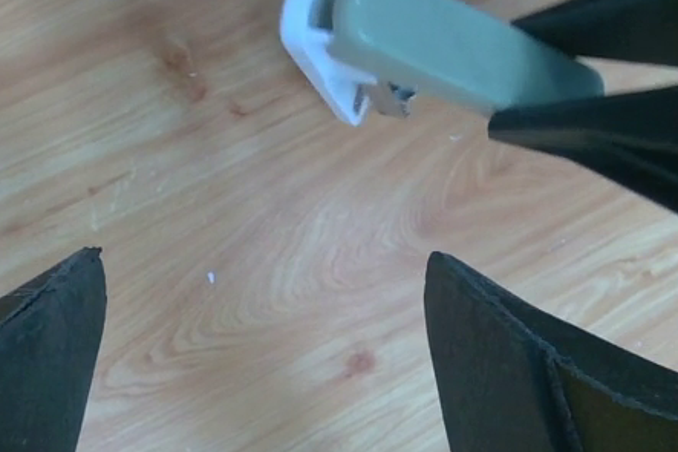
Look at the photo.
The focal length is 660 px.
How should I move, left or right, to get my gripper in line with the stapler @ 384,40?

right

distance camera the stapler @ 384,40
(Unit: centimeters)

20.1

